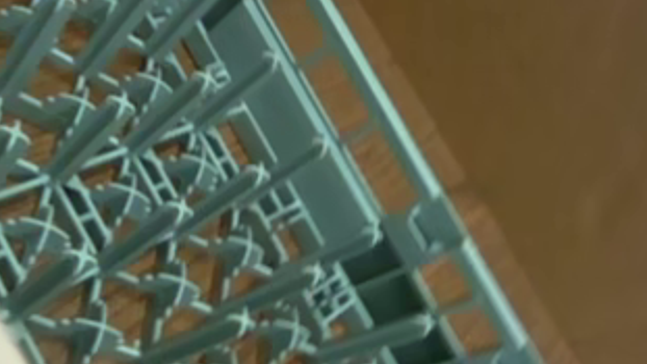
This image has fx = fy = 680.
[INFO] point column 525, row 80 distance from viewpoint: 57.2 centimeters.
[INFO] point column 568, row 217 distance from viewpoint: 59.0 centimeters.
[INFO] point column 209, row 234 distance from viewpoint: 39.0 centimeters.
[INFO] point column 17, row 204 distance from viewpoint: 31.3 centimeters.
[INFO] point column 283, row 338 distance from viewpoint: 37.8 centimeters.
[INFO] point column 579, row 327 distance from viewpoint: 61.5 centimeters.
